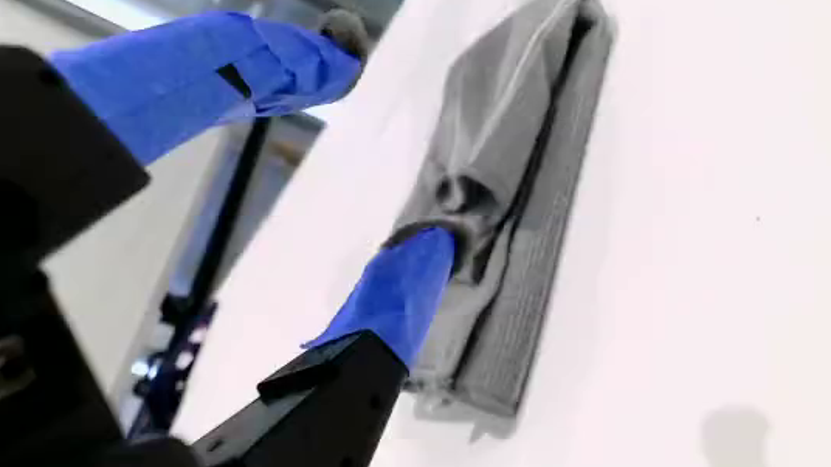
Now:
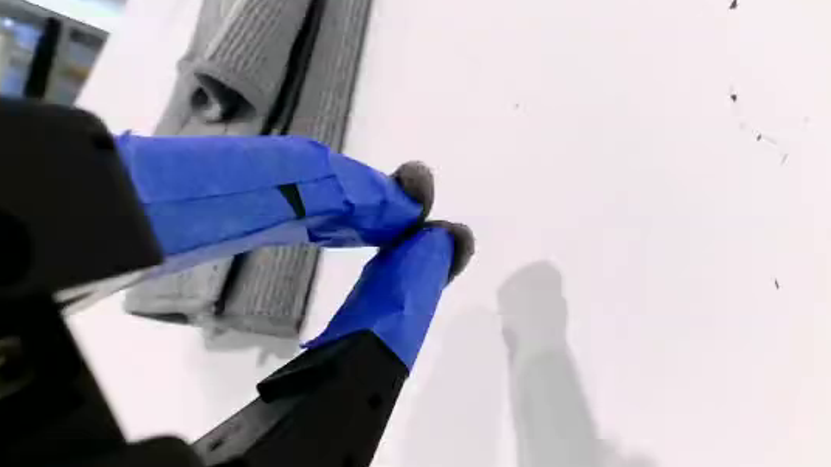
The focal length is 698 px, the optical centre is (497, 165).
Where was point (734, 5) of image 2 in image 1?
out of view
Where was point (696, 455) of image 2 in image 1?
out of view
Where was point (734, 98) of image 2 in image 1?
out of view
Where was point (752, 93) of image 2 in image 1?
out of view
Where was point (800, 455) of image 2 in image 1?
out of view
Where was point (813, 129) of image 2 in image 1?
out of view
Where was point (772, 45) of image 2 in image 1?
out of view
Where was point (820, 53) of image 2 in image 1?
out of view
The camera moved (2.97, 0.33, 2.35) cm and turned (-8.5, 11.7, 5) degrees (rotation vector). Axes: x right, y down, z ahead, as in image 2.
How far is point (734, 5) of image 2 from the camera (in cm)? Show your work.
Same point in image 1: out of view, so can't triangulate
Depth by eye ~ 13.2 cm
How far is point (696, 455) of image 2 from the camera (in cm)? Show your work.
Same point in image 1: out of view, so can't triangulate
Depth by eye ~ 11.1 cm
